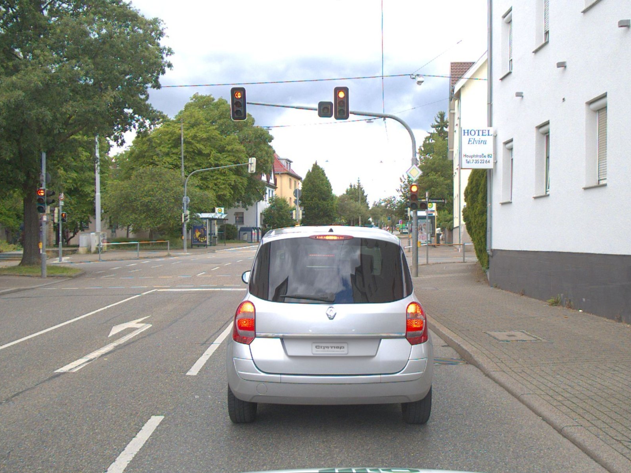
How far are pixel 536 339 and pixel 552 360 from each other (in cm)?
127

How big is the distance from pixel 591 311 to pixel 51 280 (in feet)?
58.5

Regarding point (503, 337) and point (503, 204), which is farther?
point (503, 204)

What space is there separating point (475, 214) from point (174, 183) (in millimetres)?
35763

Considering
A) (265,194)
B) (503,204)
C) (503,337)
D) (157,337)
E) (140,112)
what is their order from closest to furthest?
1. (503,337)
2. (157,337)
3. (503,204)
4. (140,112)
5. (265,194)

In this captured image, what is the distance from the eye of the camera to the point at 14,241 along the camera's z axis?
53.2m

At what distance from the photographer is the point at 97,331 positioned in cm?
1022

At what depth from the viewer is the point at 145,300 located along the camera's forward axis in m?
14.7

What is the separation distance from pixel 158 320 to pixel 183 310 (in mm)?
1296

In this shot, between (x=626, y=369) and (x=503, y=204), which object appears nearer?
(x=626, y=369)

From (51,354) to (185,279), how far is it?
44.2ft

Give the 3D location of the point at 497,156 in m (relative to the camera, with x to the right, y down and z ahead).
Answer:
(4.65, -1.95, 16.09)

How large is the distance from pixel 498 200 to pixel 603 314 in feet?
19.5

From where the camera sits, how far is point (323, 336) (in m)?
4.55

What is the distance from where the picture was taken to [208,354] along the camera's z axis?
806cm

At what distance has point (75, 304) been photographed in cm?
1431

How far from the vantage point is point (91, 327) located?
424 inches

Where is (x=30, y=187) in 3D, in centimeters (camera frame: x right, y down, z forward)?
(-1124, -186, 2554)

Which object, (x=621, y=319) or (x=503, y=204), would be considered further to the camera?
(x=503, y=204)

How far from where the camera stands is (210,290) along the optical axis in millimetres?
17176

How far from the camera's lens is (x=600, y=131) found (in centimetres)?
1090

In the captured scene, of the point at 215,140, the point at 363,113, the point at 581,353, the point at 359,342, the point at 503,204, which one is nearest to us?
the point at 359,342

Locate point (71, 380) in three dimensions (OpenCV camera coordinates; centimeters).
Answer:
(-252, 142, 670)
